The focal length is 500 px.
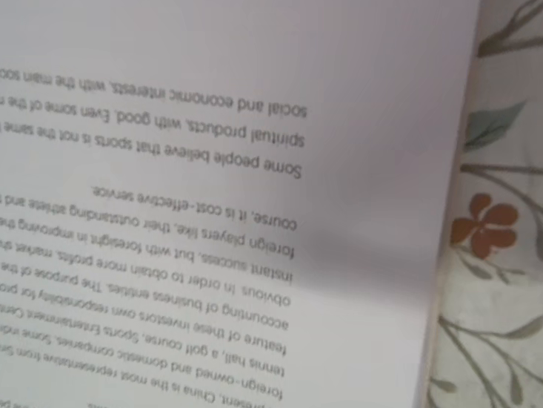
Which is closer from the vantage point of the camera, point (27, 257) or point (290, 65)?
point (290, 65)

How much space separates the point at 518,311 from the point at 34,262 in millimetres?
130

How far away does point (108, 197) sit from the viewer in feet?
0.438

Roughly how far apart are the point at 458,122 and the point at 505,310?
0.047m

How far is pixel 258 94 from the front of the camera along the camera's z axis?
0.385 ft

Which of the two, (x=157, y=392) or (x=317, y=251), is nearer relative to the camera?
(x=317, y=251)

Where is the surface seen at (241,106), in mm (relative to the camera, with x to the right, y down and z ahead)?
(-7, -22, 119)

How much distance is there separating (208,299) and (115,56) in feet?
0.207

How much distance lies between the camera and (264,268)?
0.131m

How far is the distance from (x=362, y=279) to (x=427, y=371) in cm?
3.0

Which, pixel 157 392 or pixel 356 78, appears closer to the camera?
pixel 356 78

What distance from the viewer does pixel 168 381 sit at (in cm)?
14.8

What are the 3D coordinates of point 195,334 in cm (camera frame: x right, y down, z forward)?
(-2.1, 3.3, 14.1)

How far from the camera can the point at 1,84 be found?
130 mm

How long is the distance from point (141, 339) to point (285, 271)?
0.156ft

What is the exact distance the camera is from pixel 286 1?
11.0cm

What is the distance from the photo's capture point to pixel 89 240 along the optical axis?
13.9 cm

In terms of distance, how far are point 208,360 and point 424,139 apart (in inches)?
3.23

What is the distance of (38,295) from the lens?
0.148m

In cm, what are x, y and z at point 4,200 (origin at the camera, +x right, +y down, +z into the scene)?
(-7.3, -0.1, 14.0)

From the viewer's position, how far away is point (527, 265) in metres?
0.119
